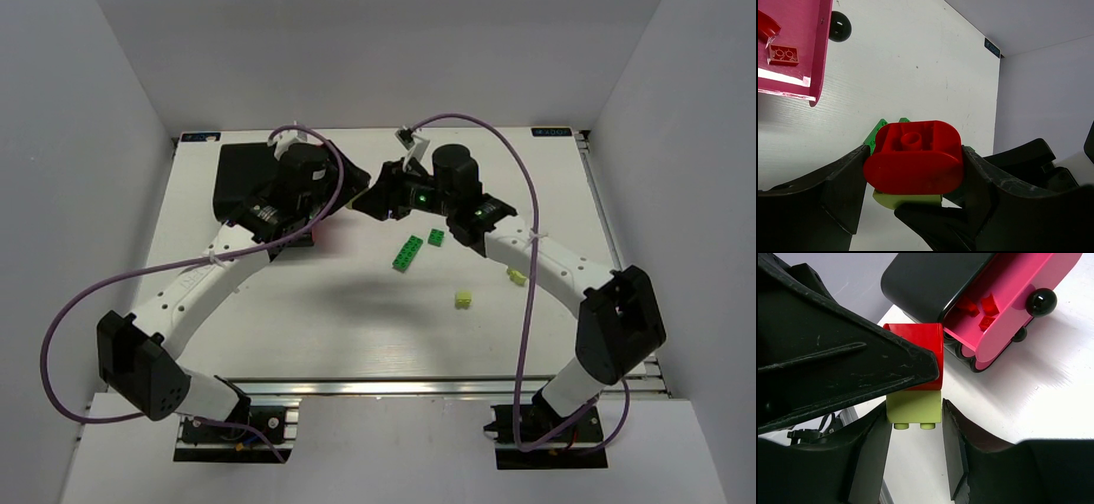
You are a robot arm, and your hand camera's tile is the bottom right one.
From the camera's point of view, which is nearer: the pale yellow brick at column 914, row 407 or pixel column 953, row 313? The pale yellow brick at column 914, row 407
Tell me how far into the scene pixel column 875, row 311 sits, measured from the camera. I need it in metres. 0.677 metres
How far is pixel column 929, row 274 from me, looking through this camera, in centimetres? 29.2 centimetres
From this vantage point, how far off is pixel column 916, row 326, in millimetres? 114 millimetres
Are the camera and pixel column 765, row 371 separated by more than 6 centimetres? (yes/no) Yes
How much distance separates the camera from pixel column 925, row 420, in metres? 0.121 metres
